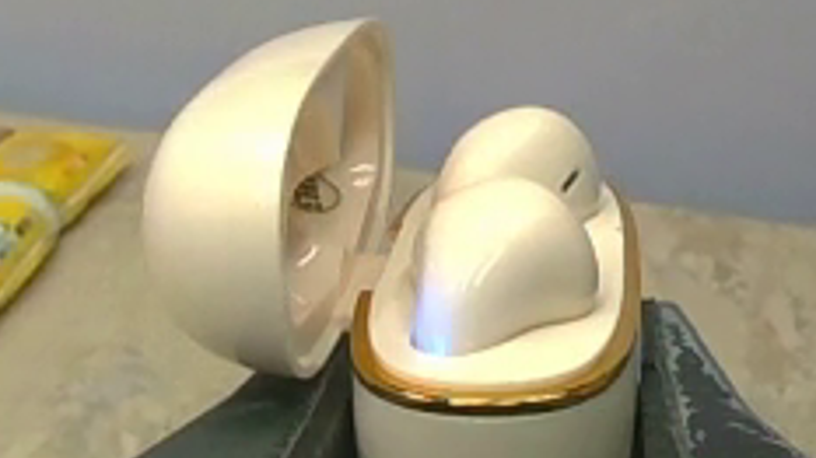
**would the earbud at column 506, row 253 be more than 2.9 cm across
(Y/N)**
N.

